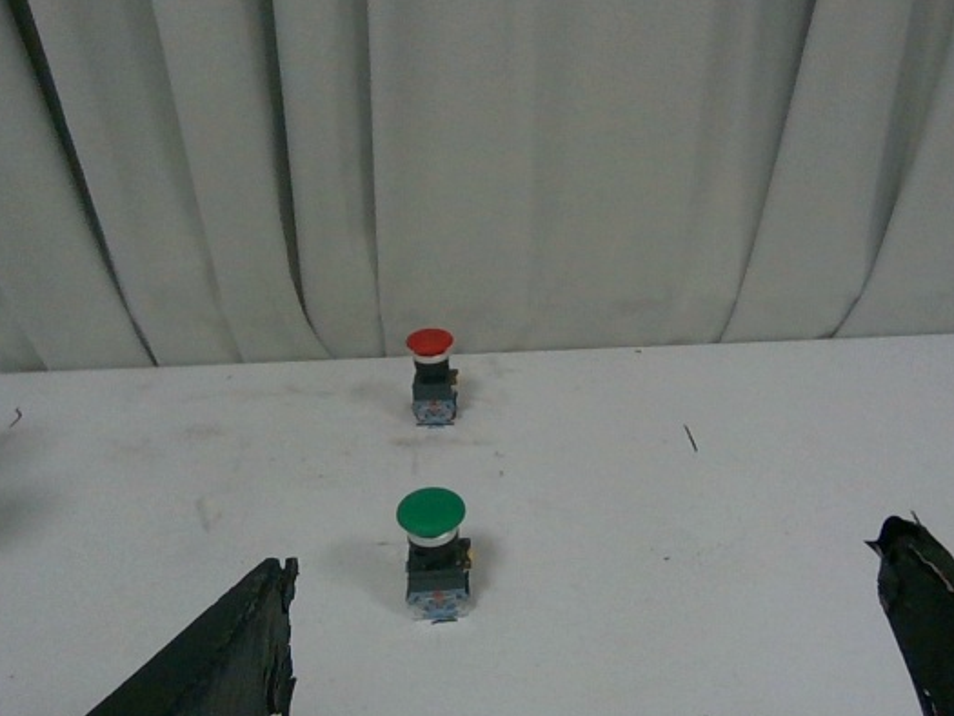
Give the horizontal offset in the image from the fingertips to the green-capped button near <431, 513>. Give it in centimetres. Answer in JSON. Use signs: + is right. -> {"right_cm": -4.7}
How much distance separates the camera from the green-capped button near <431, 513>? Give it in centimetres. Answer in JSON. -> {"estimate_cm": 40.6}
